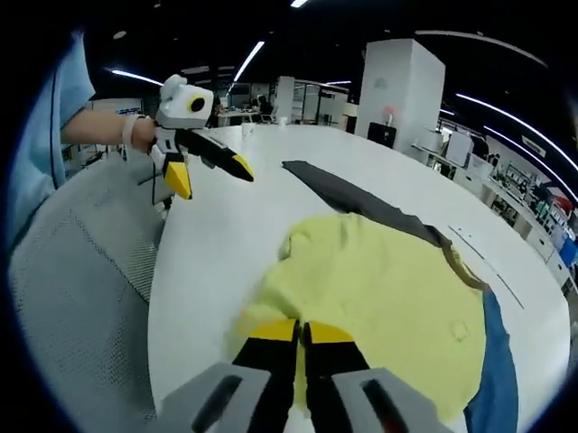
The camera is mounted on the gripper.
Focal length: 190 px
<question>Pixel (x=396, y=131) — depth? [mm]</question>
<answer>2143 mm.</answer>
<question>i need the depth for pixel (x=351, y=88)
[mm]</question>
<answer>2639 mm.</answer>
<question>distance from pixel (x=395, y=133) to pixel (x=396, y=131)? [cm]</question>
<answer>5.6 cm.</answer>
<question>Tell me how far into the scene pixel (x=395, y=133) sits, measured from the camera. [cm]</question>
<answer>214.1 cm.</answer>
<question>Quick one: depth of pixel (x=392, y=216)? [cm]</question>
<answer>34.3 cm.</answer>
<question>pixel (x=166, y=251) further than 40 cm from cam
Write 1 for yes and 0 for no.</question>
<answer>0</answer>
